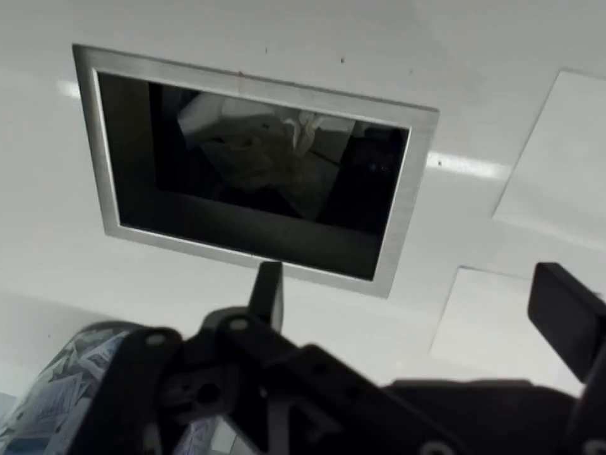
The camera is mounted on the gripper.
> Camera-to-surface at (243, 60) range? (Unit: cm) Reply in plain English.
Measured from the camera, the surface at (243, 60) is 34.2 cm away.
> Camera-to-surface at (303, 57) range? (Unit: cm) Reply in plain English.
Measured from the camera, the surface at (303, 57) is 33.0 cm away.
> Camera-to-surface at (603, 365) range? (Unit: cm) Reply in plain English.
Measured from the camera, the surface at (603, 365) is 8.9 cm away.
